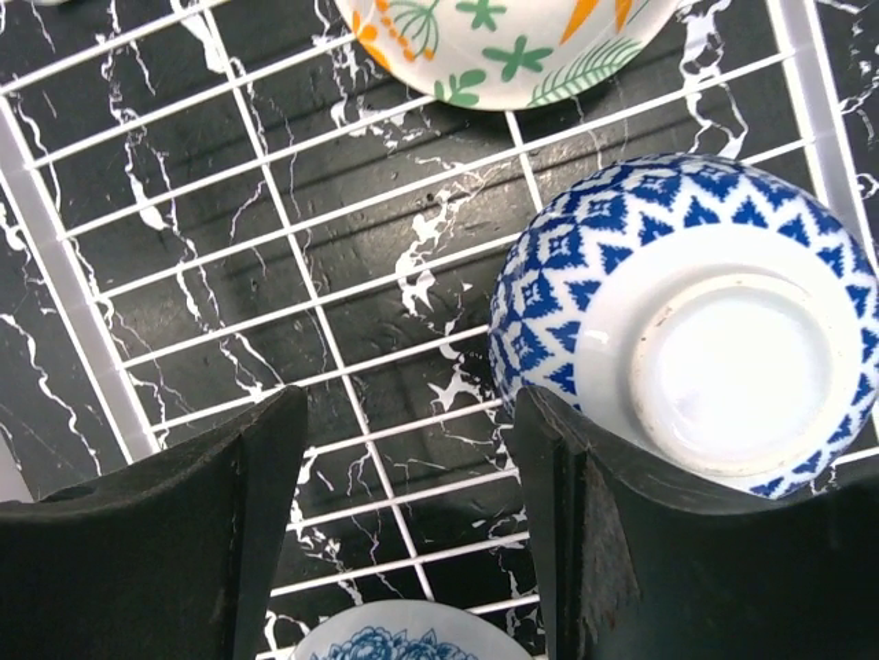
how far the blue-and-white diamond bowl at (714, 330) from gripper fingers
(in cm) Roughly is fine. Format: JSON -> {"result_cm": 8}
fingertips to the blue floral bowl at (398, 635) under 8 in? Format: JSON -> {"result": true}
